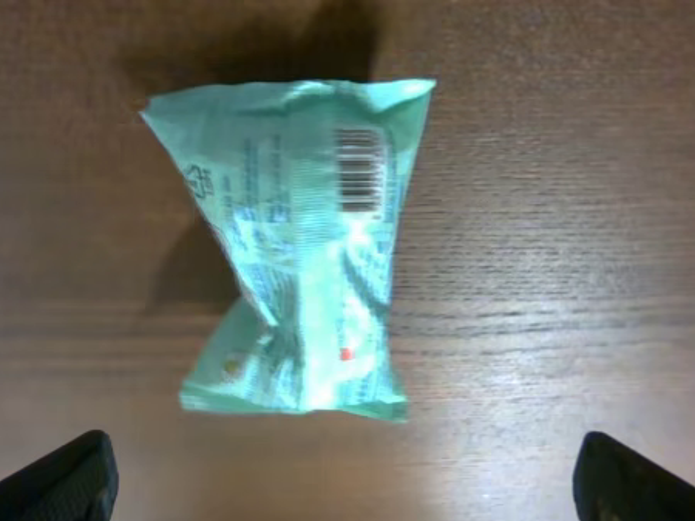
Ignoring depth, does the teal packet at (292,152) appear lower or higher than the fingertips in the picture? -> higher
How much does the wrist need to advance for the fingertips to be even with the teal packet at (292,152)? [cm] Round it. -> 5 cm
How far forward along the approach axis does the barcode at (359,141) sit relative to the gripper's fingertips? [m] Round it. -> 0.06 m
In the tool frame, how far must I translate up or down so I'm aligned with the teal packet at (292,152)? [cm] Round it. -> 5 cm up
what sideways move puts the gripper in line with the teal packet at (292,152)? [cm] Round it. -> 1 cm left
